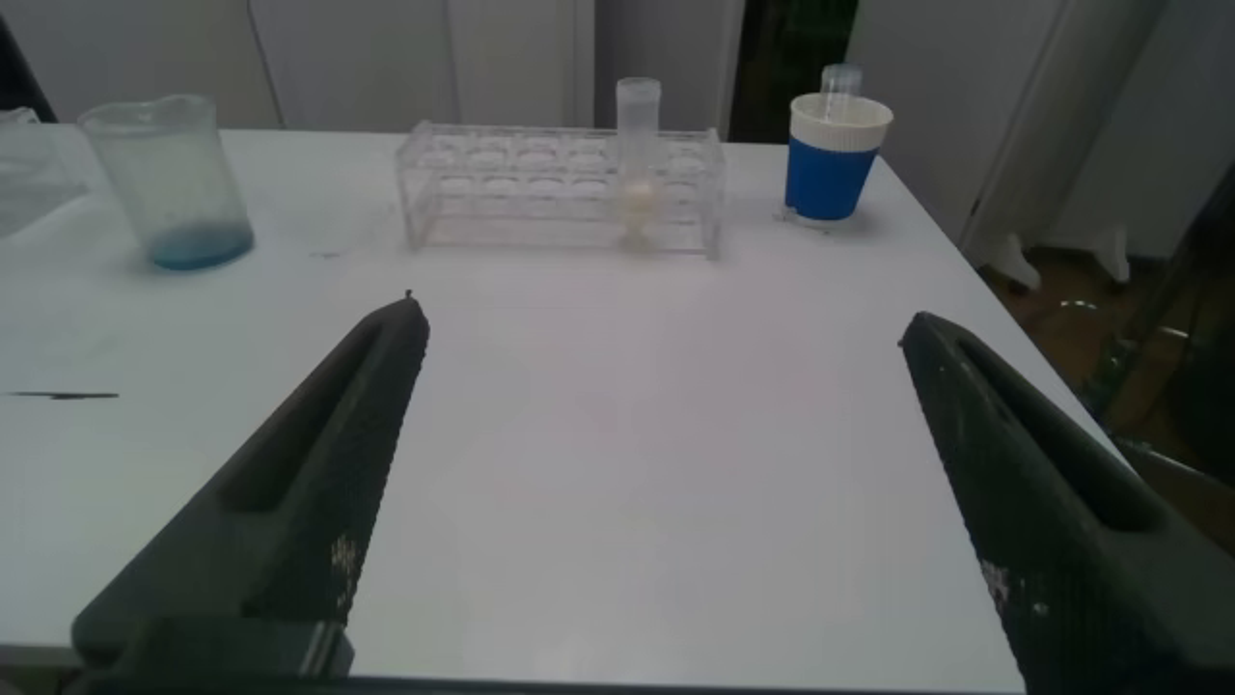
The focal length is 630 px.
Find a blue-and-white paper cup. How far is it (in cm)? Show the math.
Position in the image: (834, 145)
Edge pixels: (790, 155), (873, 161)
Apparent size = √((873 − 790)² + (161 − 155)²) = 83 px
Actual size ≈ 6.4 cm
Distance = focal length × actual size / apparent size = 630 × 6.4 / 83 = 48.6 cm
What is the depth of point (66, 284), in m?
0.442
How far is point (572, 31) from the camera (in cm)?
101.0
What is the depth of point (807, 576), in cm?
27.9
